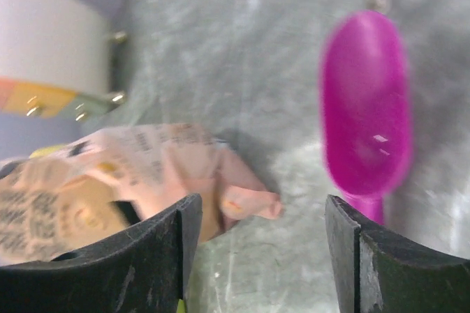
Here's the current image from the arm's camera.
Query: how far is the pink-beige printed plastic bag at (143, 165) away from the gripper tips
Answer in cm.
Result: approximately 15.9 cm
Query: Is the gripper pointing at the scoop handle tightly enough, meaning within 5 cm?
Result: no
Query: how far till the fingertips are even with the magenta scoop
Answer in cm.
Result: approximately 8.9 cm
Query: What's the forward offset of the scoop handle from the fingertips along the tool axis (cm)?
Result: approximately 2.8 cm
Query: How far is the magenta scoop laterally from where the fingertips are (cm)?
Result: right 7.1 cm
